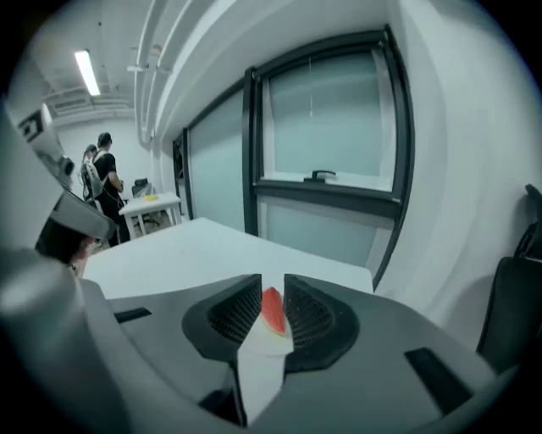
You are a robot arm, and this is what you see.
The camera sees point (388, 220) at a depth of 45 cm.
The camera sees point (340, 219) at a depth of 61 cm.
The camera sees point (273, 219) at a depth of 93 cm.
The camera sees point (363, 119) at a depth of 41 cm.
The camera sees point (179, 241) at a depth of 43 cm.
